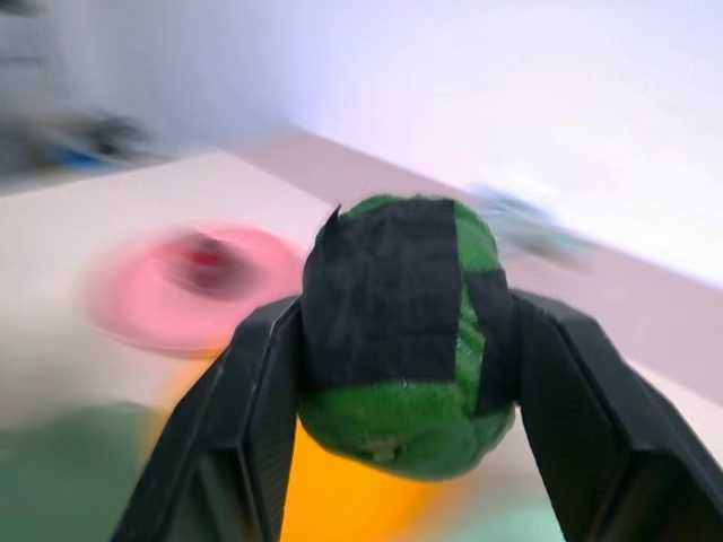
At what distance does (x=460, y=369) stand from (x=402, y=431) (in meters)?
0.015

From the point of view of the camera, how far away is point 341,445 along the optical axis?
0.086 meters

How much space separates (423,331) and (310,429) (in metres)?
0.032

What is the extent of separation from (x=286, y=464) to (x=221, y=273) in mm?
368

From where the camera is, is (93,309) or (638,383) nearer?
(638,383)

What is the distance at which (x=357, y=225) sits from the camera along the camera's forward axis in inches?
3.82

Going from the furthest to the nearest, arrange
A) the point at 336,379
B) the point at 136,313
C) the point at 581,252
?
the point at 581,252 → the point at 136,313 → the point at 336,379

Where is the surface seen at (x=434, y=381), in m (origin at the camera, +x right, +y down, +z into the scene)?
(0.014, 0.019, 0.077)

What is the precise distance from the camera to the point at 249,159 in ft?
2.490

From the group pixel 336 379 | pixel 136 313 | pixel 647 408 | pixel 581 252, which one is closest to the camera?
pixel 647 408

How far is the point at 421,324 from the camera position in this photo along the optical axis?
0.264 ft

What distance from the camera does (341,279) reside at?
0.294 feet

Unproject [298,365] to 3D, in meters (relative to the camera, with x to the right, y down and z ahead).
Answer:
(-0.011, 0.019, 0.089)

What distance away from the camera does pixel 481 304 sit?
0.279ft

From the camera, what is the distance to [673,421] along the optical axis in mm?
61

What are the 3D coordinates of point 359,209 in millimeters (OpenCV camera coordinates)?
(1, -14, 102)

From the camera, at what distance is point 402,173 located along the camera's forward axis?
0.712 m

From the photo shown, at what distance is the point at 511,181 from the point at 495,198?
1.26 inches

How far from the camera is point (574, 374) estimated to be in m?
0.067

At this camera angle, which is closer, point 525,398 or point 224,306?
point 525,398

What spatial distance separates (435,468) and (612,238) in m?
0.520

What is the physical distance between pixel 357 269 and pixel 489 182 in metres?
0.551
